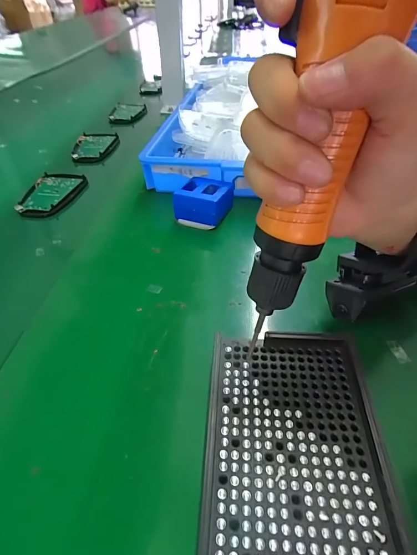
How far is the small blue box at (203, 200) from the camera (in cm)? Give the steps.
Endpoints: (172, 202), (233, 202)
Real size ≈ 6.6 cm
Size in the image = 233 − 172 = 61 px
Focal length ≈ 320 px
Distance from the camera = focal length × real size / size in the image = 320 × 6.6 / 61 = 34.6 cm
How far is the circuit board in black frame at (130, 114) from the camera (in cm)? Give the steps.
Endpoints: (109, 113), (146, 114)
Real size ≈ 7.0 cm
Size in the image = √((146 − 109)² + (114 − 113)²) = 37 px
Distance from the camera = focal length × real size / size in the image = 320 × 7.0 / 37 = 60.5 cm
